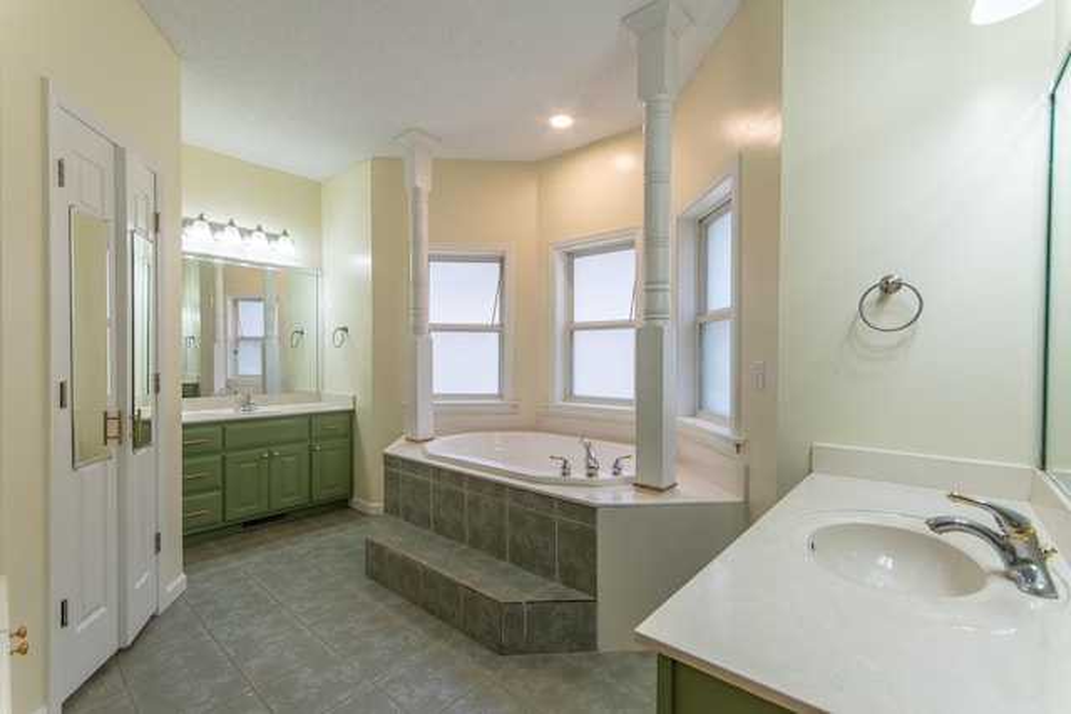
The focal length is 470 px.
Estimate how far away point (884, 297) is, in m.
1.568
